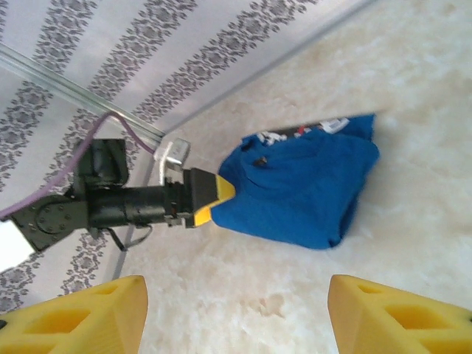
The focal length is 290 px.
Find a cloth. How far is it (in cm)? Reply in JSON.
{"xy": [299, 184], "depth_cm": 34.8}
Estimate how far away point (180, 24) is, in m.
0.569
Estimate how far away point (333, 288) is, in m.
0.090
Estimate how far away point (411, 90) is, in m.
0.325
